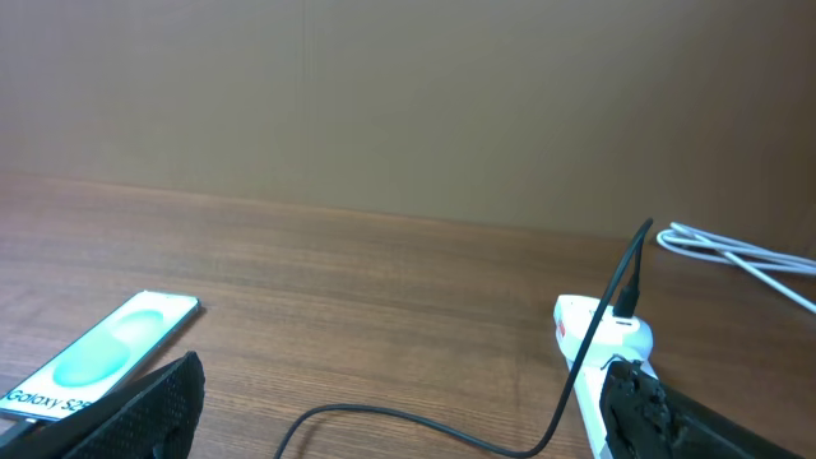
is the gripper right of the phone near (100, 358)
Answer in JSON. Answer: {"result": true}
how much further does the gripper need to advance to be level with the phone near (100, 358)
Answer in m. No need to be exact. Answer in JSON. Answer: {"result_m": 0.18}
